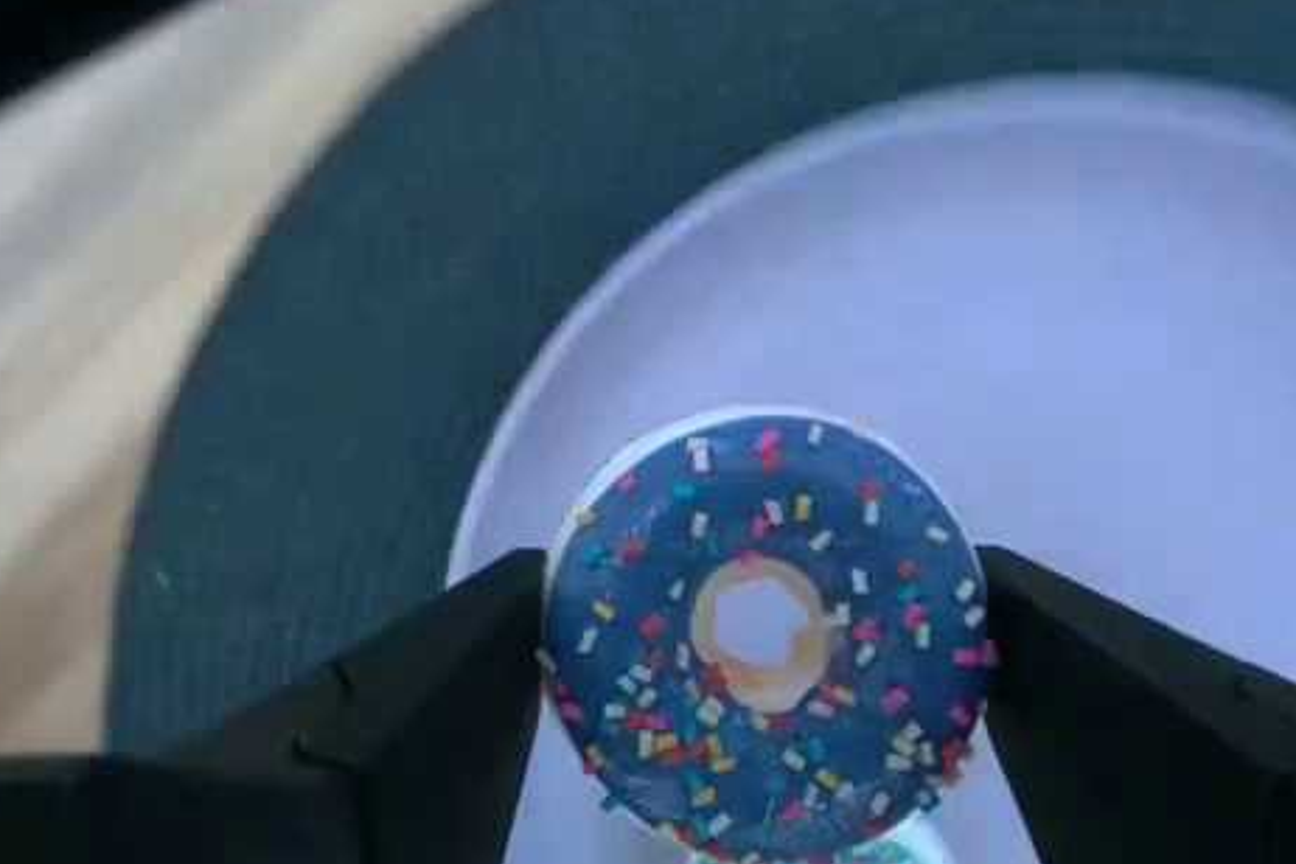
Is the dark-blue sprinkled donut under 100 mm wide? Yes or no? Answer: Yes.
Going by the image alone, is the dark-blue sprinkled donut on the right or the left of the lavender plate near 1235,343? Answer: left
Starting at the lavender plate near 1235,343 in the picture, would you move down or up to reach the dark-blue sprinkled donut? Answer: down
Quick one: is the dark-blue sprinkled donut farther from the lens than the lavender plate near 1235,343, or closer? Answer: closer
